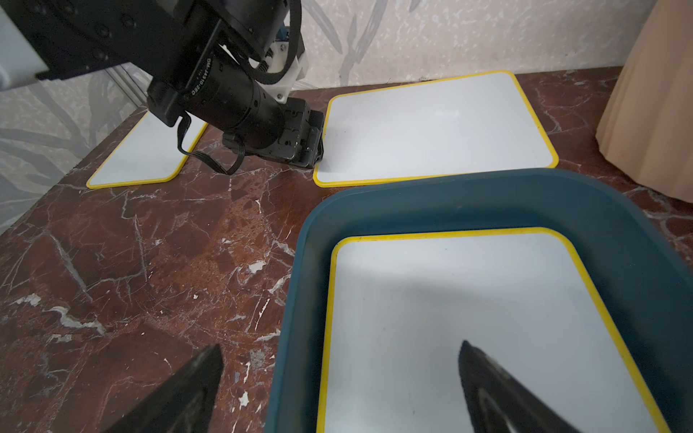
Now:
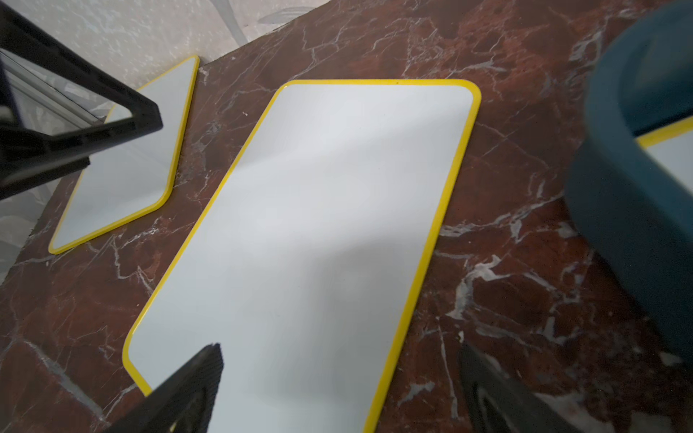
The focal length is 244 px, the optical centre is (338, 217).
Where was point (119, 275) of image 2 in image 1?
[122, 216]
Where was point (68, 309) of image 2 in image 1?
[84, 225]
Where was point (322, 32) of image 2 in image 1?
hidden
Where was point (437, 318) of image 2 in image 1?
[263, 291]
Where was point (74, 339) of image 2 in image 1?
[83, 244]
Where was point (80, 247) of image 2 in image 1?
[105, 189]
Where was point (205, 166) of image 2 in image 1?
[199, 168]
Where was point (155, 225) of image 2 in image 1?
[155, 193]
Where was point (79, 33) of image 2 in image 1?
hidden
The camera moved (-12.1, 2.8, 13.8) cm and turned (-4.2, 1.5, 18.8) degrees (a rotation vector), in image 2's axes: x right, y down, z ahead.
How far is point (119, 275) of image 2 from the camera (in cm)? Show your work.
Match in image 1: (122, 216)
Lens distortion: small
With the camera's turn undone = (122, 216) rotated by (4.2, -1.5, -18.8) degrees = (121, 270)
Shift in y = 270 - 275 = -5 px, too small to triangulate
Depth ≈ 25.6 cm
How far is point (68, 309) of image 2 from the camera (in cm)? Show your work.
Match in image 1: (84, 225)
Lens distortion: small
With the camera's turn undone = (84, 225) rotated by (4.2, -1.5, -18.8) degrees = (87, 291)
Shift in x = 87 - 68 = 19 px
Pixels from centre = 87 - 338 = -251 px
Depth = (focal length · move right - pixels from centre · move ahead) / shift = (244 · (-12.1) - (-251) · 13.8) / 19 = (-2952.4 - (-3463.8)) / 19 = 511.4 / 19 = 26.9 cm
